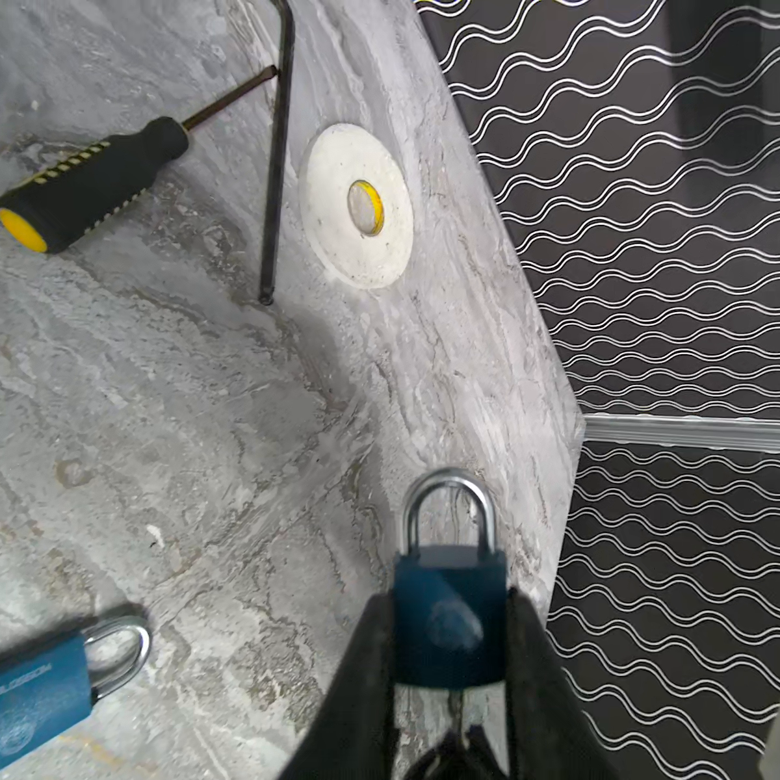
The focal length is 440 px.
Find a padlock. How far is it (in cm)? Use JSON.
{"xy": [448, 578], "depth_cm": 8.8}
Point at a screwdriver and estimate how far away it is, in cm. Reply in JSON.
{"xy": [75, 193], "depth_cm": 18.6}
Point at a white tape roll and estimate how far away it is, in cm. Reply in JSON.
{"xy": [353, 190], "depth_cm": 35.2}
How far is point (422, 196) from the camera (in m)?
0.43
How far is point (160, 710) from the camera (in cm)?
23.3
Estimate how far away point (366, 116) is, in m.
0.37
